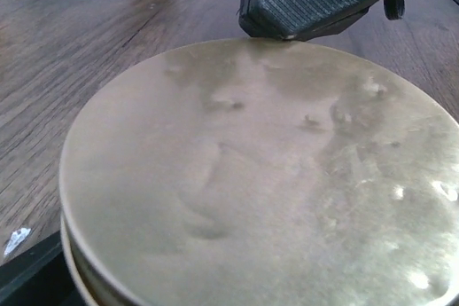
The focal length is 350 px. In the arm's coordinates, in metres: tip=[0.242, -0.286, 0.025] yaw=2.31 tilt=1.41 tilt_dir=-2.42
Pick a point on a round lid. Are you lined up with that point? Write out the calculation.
Round lid: at (252, 176)
Where the gripper would land, going straight down: (264, 229)
Error right in the picture ≈ -0.005 m
Error up in the picture ≈ -0.012 m, after correcting for the viewing angle (in raw pixels, the point is above the landing spot)
Picture right, in the arm's axes = (cos(yaw), sin(yaw)) = (cos(2.31), sin(2.31)) = (-0.674, 0.739)
Picture up, in the arm's axes = (-sin(yaw), cos(yaw)) = (-0.739, -0.674)
Move = error right × picture right + error up × picture up = -0.005 × (-0.674, 0.739) + (-0.012) × (-0.739, -0.674) = (0.012, 0.004) m
Goal = tip + move = (0.242, -0.286) + (0.012, 0.004) = (0.254, -0.282) m
Distance to move = √(0.012² + 0.004²) = 0.013 m
Lined up (within 0.02 m)? 0.013 < 0.02, so yes
